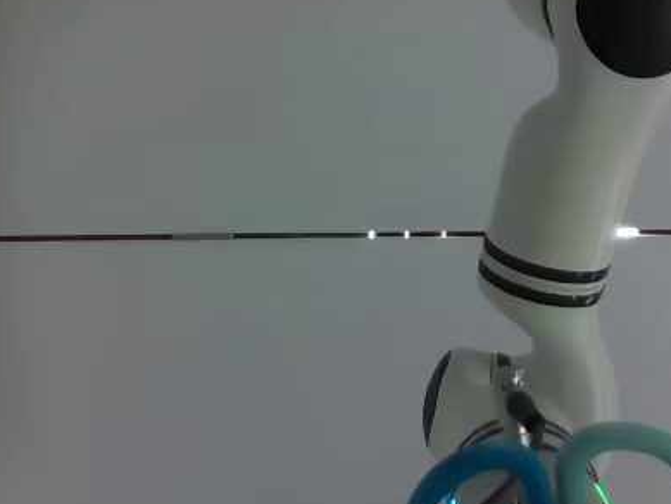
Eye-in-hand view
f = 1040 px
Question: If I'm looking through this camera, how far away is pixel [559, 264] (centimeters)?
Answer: 45.7

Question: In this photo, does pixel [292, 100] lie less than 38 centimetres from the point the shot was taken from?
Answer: No.

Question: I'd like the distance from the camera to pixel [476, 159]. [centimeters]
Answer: 79.1

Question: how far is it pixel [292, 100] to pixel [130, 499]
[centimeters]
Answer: 31.9

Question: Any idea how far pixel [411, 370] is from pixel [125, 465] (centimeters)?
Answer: 22.5

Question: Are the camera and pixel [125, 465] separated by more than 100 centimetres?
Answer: No.

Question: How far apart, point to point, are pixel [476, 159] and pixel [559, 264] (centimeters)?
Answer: 34.2

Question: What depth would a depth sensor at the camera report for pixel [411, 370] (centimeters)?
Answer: 80.6

